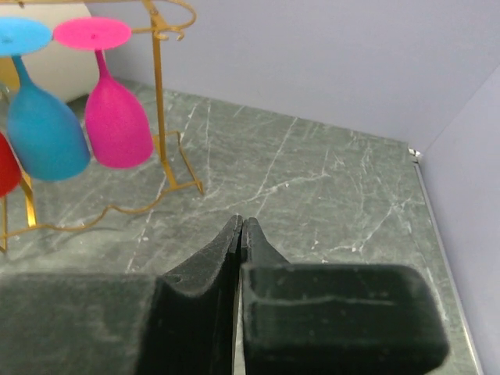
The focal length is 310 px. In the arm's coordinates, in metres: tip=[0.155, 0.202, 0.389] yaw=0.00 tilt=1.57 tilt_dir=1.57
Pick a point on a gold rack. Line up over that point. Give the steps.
Gold rack: at (160, 27)
Where the gripper would land: (218, 363)
Gap right in the image ≈ -0.106 m
Gap up in the image ≈ 0.292 m
Image right, in the arm's axes = (cos(yaw), sin(yaw)) = (cos(0.00), sin(0.00)) = (1.000, 0.000)
Image up, in the arm's axes = (-sin(yaw), cos(yaw)) = (0.000, 1.000)
Move = gap right · image right + gap up · image up = -0.106 · (1.000, 0.000) + 0.292 · (0.000, 1.000) = (-0.106, 0.292) m
New position = tip + move = (0.155, 0.202) + (-0.106, 0.292) = (0.049, 0.494) m
Distance to move = √((-0.106)² + 0.292²) = 0.311 m
Lined up to begin with (within 0.02 m)? 0.311 ≥ 0.02, so no
